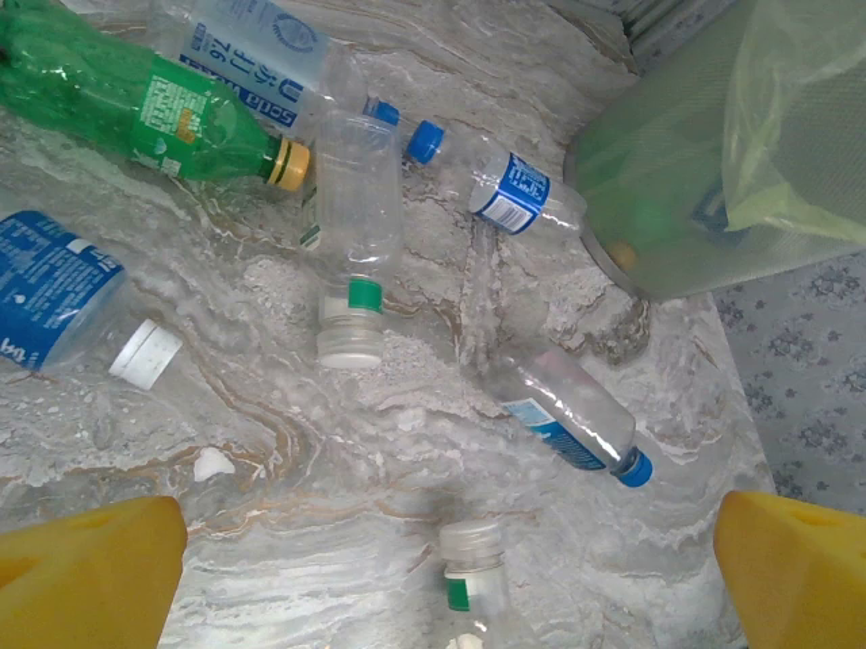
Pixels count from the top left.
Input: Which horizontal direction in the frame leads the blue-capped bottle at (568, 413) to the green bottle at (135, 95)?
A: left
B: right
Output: A
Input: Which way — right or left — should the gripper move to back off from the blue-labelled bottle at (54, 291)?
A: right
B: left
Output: A
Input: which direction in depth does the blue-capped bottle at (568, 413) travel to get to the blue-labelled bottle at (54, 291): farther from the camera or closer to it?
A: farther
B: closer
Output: B
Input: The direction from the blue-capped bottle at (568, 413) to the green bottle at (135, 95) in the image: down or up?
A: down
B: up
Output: B
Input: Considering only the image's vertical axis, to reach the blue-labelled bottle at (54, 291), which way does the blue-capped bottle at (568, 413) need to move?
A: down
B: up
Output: B
